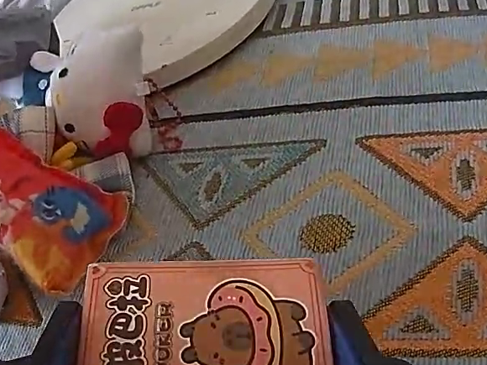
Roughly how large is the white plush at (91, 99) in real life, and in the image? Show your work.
Actual span ≈ 5.3 cm
Opposite edges: (84, 33), (98, 157)
Apparent span = √((98 − 84)² + (157 − 33)²) = 125 px
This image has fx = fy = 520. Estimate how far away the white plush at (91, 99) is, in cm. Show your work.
Distance = focal length × actual span / apparent span = 520 × 5.3 / 125 = 22.0 cm
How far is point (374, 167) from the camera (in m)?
0.176
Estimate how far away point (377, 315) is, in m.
0.141
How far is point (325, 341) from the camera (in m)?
0.098
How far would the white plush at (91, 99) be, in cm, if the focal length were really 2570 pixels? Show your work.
Distance = focal length × actual span / apparent span = 2570 × 5.3 / 125 = 109.0 cm
